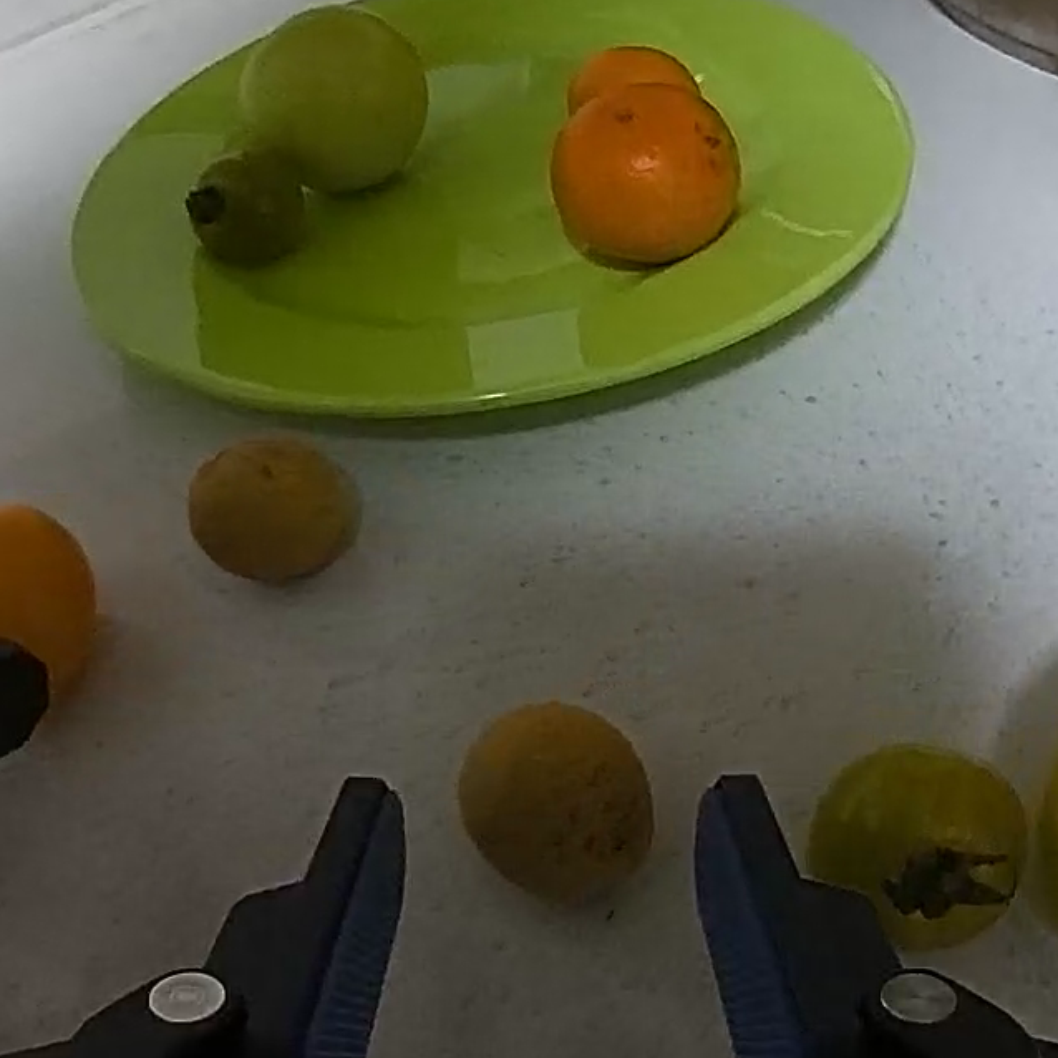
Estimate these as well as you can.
The true width of the brown speckled fruit @ <271, 506> is 3.1 cm.
The camera sees the orange @ <649, 178> at a depth of 20.2 cm.
Of the brown speckled fruit @ <271, 506> and the lime-green plate, the one farther from the camera is the lime-green plate.
